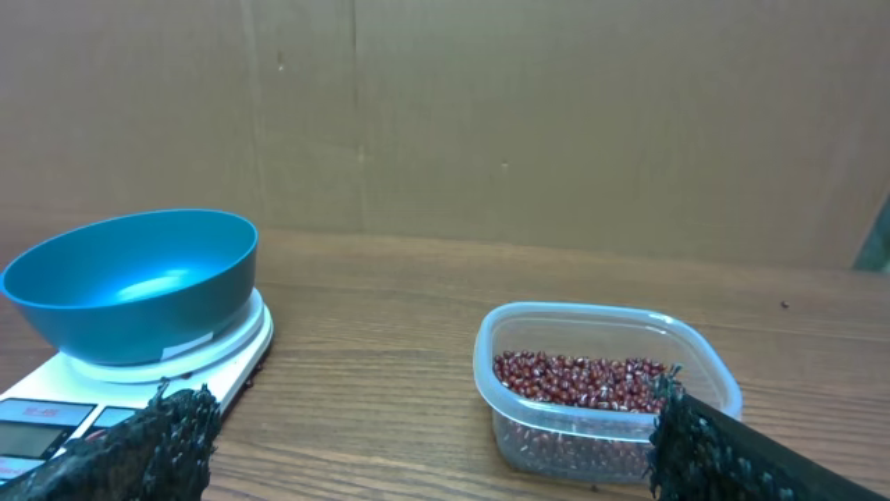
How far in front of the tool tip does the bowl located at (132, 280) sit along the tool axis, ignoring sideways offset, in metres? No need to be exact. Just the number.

0.28

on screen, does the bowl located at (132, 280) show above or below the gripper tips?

Above.

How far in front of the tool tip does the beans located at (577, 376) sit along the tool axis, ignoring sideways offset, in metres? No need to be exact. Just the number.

0.18

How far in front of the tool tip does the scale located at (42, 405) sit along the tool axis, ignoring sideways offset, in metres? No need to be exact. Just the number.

0.16

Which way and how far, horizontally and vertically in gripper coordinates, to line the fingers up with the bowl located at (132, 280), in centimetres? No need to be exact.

left 28 and down 12

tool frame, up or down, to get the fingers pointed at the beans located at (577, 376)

down

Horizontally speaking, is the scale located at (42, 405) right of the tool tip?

Nope.

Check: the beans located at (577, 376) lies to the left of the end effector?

Nope.

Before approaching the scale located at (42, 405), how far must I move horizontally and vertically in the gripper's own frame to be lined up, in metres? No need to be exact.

left 0.27 and down 0.15

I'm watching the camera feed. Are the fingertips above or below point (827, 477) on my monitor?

Above.

